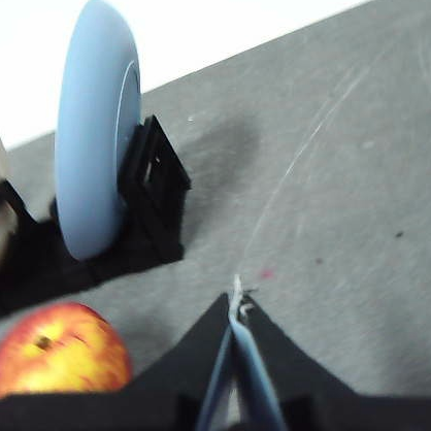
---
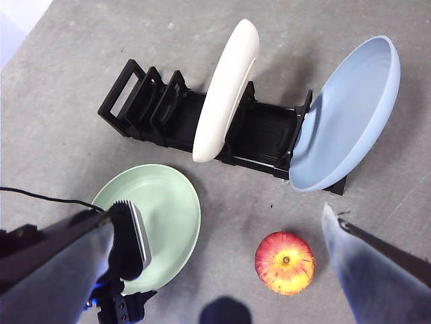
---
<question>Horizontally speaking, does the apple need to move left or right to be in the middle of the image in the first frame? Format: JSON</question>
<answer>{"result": "right"}</answer>
